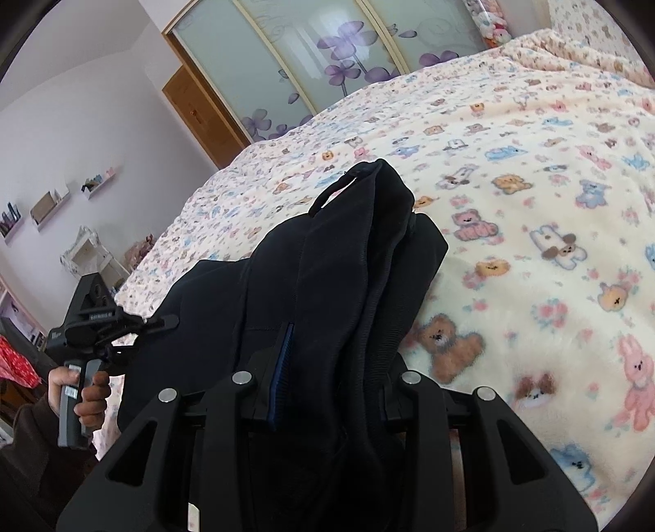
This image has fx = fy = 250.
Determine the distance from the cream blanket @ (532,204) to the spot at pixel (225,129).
3069 mm
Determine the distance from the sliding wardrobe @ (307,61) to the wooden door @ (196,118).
1906 mm
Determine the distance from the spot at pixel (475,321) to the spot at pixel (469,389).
39 mm
